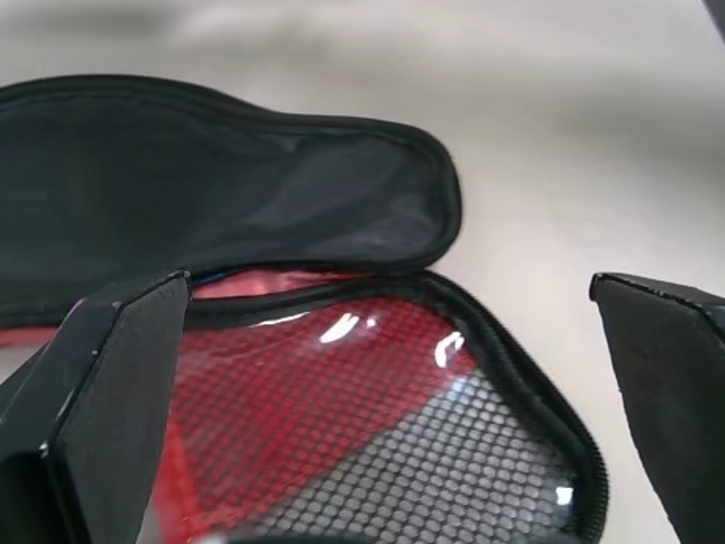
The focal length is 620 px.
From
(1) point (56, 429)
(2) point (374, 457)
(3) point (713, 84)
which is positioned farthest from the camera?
(3) point (713, 84)

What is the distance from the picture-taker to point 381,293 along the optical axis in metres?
0.23

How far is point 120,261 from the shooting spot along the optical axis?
249 mm

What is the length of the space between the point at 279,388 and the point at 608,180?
0.18 m

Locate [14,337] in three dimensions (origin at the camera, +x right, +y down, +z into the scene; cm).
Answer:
(-12.5, 2.4, 21.6)

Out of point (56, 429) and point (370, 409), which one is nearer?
point (56, 429)

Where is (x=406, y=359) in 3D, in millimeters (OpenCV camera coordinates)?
(15, 30, 213)

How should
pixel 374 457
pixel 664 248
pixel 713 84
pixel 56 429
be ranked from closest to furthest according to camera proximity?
pixel 56 429 → pixel 374 457 → pixel 664 248 → pixel 713 84

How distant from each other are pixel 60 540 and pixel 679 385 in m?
0.07

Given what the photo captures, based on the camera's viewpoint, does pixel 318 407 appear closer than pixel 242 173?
Yes

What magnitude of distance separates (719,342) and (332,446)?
0.438 ft

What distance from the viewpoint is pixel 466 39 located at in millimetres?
385

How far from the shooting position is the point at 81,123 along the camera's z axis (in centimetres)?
31.7

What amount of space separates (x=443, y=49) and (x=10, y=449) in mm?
364

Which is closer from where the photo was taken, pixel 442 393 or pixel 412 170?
pixel 442 393

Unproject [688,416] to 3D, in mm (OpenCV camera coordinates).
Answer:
(41, 18, 79)

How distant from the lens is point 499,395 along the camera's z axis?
0.667ft

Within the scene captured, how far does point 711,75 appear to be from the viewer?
0.35 meters

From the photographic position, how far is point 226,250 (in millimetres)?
246

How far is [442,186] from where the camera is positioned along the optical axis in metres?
0.27

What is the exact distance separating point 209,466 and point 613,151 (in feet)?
0.77

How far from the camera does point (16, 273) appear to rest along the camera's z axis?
244mm

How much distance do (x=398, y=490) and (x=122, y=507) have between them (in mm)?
121
